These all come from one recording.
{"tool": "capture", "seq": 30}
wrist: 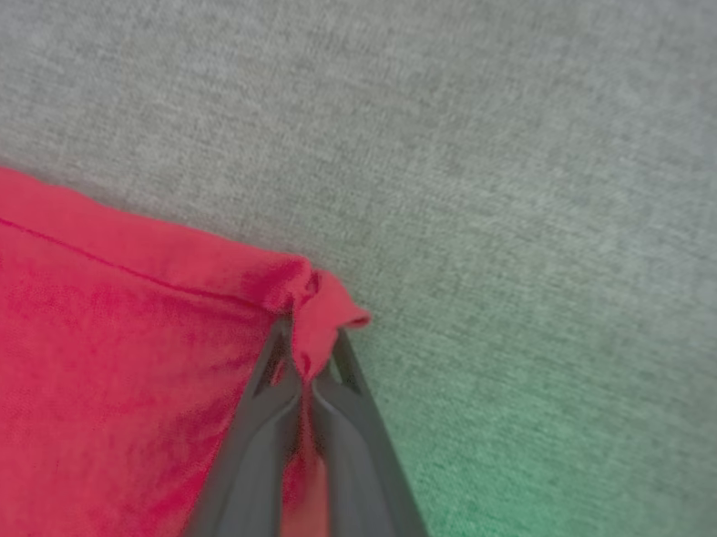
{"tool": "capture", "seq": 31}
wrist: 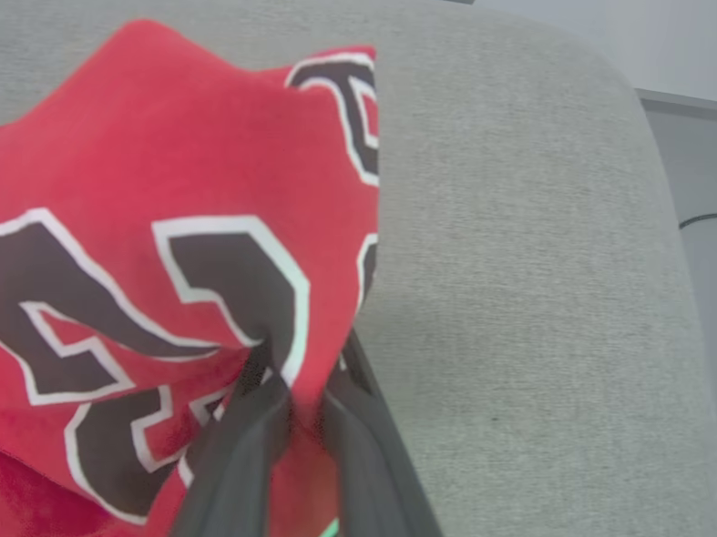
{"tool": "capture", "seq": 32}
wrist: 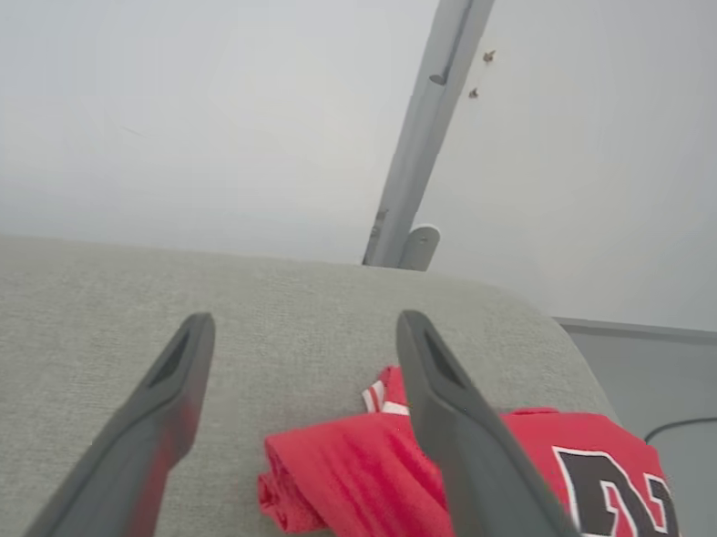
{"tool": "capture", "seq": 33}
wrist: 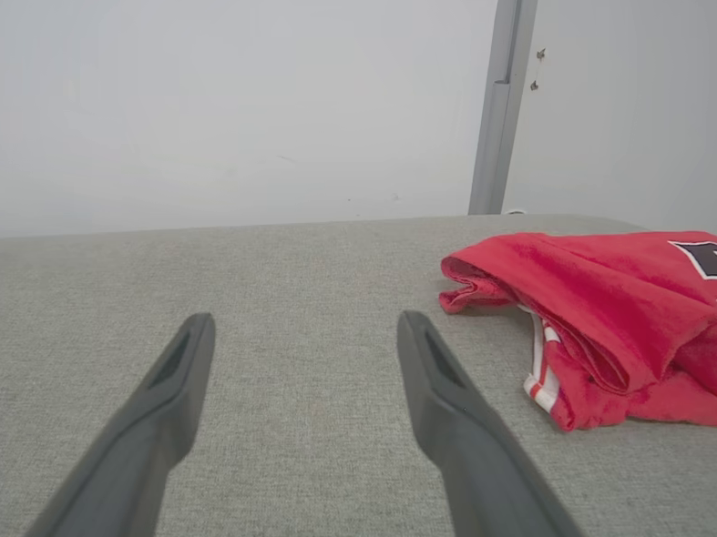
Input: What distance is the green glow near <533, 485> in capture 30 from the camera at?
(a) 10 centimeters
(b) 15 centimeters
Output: a
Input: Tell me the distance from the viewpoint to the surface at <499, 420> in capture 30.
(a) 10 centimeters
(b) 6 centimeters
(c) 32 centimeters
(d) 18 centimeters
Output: a
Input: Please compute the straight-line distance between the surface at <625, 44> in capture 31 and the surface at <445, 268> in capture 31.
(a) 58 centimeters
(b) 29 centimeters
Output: a
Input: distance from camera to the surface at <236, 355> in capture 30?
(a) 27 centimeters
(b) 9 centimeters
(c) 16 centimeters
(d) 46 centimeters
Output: b
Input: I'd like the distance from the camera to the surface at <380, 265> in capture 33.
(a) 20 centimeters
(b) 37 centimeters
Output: b
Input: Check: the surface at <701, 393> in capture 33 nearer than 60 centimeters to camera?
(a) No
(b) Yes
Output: b
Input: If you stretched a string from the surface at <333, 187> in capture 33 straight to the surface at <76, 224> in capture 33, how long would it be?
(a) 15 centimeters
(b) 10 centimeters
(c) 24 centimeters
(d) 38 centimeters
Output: d
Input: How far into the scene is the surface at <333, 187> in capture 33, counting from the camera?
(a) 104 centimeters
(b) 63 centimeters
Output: b
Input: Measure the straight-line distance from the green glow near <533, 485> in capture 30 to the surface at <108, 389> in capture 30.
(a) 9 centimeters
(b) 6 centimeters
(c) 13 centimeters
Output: a
